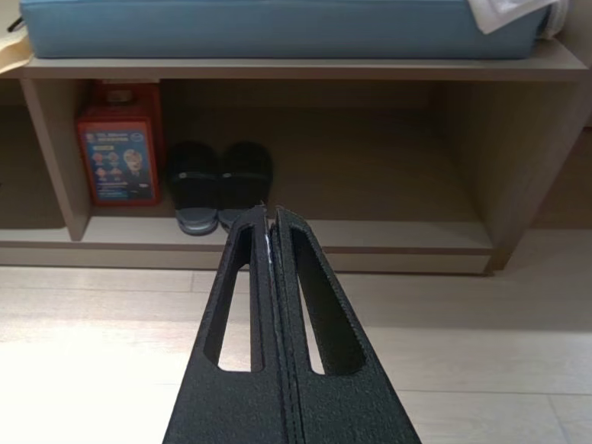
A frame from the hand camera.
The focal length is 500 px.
[request] Is a shoe shelf in the frame? Format: JSON
[reply] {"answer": true}
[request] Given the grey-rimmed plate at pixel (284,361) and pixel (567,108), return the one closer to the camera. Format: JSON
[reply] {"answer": null}
